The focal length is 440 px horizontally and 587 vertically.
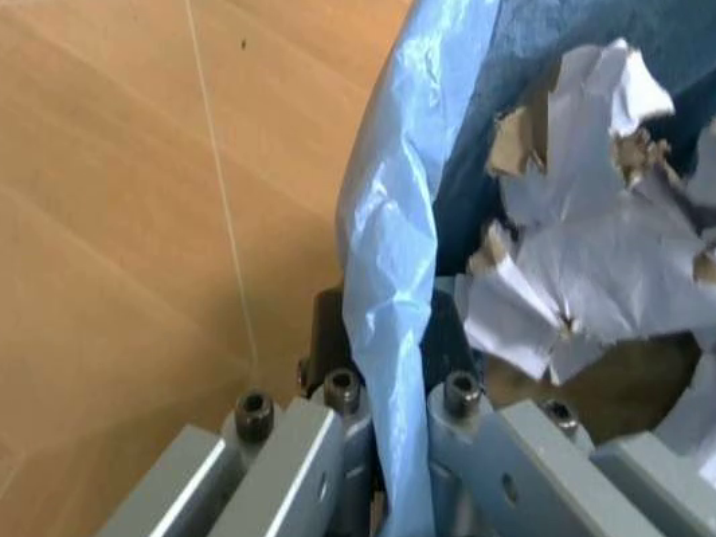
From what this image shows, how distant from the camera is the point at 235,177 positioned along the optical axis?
47.4 centimetres

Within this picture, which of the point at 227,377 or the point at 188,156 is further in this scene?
the point at 188,156

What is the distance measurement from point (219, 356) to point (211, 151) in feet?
0.579

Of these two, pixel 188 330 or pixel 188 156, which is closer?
pixel 188 330

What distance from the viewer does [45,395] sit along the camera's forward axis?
0.375m

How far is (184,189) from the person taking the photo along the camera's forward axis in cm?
45.8

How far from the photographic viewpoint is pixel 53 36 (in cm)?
48.9

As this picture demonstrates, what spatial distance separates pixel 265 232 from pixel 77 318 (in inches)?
7.44

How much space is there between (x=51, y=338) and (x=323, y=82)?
1.181ft

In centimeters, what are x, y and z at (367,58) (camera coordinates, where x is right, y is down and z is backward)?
(1.2, -20.3, -56.5)

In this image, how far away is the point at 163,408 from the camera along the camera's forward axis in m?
0.392

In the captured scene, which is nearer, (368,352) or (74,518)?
(368,352)

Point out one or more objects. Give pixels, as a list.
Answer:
- ruffled blue bag (391, 291)

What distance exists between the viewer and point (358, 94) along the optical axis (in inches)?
21.33

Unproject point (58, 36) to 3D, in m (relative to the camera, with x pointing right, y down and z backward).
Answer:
(-0.347, -0.201, -0.490)

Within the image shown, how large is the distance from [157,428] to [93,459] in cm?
5.6

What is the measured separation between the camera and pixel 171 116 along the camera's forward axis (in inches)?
18.97

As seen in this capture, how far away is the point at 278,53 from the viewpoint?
0.542m
